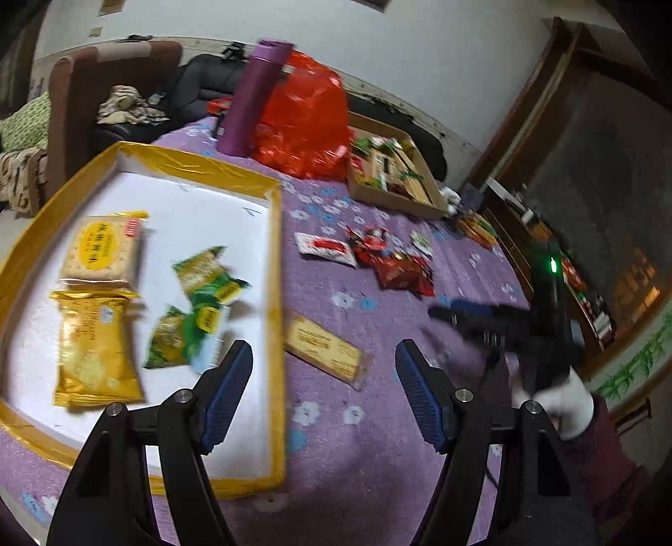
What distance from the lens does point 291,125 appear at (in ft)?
1.277

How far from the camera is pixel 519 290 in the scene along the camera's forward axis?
508 mm

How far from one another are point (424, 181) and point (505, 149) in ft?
4.684

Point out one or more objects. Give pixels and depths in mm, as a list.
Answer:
- purple cloth (336, 441): 164 mm
- gold pack (324, 347): 215 mm

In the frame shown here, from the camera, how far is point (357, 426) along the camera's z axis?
0.179m

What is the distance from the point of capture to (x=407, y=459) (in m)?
0.170

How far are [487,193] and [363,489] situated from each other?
169.7 cm

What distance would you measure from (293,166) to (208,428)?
16.16 inches

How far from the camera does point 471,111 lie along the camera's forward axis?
1.388m

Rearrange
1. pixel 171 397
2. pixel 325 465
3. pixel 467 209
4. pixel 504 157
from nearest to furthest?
pixel 171 397, pixel 325 465, pixel 467 209, pixel 504 157

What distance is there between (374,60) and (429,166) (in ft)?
2.674

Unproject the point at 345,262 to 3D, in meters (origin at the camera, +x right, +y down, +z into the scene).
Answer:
(0.026, -0.016, 0.310)

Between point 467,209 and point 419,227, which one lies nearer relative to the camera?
point 419,227

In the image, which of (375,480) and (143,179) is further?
(143,179)

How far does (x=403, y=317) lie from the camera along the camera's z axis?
292 millimetres

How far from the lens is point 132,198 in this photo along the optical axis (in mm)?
225

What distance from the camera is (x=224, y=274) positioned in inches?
7.44

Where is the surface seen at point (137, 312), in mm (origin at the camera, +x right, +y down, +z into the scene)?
(-142, 28, 159)
